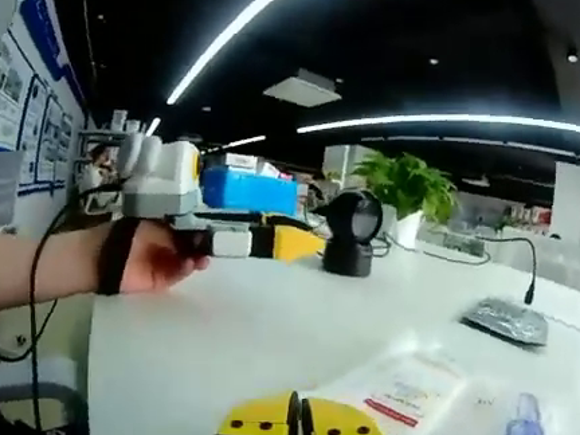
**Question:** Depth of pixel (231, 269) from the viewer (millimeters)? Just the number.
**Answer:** 396

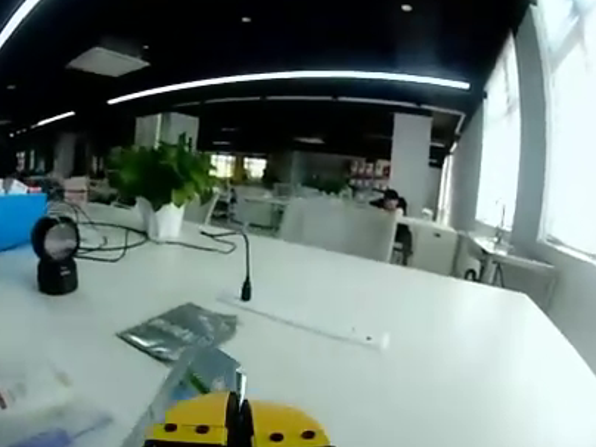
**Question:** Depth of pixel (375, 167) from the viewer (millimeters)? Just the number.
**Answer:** 5308

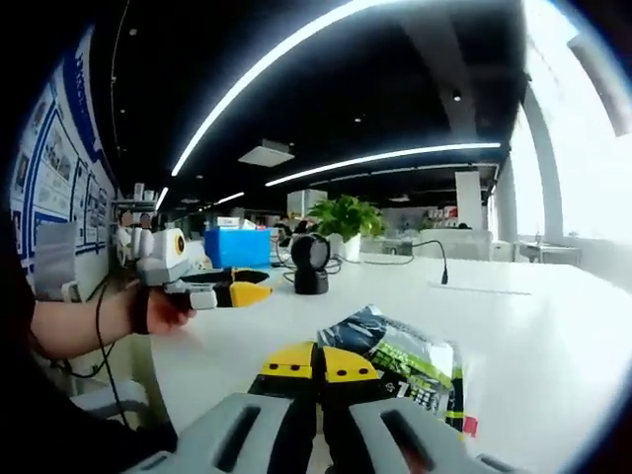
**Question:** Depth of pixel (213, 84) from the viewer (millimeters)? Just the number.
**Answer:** 1788

